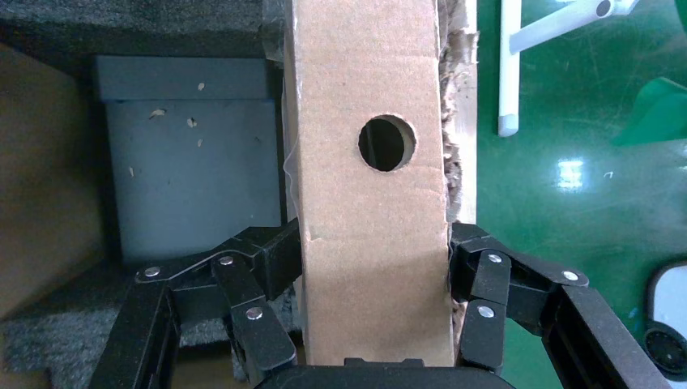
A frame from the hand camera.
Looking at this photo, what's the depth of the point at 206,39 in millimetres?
294
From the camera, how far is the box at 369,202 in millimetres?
121
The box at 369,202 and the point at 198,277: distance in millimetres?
59
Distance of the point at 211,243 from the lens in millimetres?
390
